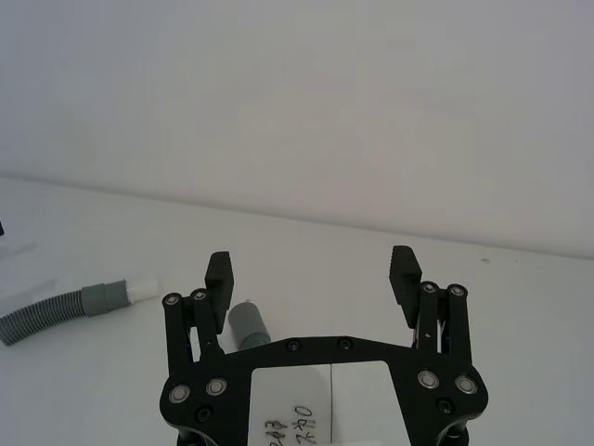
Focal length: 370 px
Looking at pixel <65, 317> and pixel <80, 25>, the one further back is pixel <80, 25>.
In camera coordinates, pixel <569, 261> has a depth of 42.2 centimeters.
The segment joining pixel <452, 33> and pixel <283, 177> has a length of 24.3 centimeters.
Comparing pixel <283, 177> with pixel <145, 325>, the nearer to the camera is pixel <145, 325>.
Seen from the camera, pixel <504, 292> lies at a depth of 37.5 centimeters.
